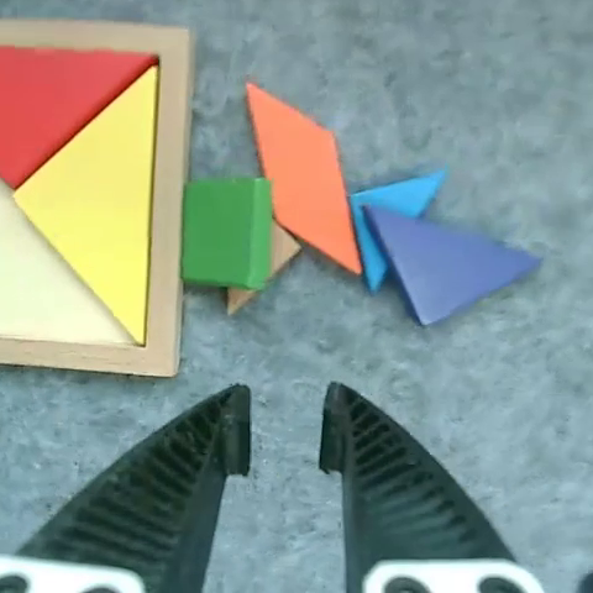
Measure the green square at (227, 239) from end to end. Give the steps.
Real span: about 3.6 cm
Opposite edges: (226, 285), (229, 177)
Span in the image = sqrt((229 - 226)^2 + (285 - 177)^2) = 108 px
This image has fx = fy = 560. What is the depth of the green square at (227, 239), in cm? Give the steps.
Depth = focal length * real span / span in the image = 560 * 3.6 / 108 = 18.7 cm
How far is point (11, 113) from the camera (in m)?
0.20
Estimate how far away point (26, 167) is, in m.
0.20
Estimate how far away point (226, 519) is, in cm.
21.0
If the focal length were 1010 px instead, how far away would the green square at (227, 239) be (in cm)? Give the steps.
Depth = focal length * real span / span in the image = 1010 * 3.6 / 108 = 33.7 cm
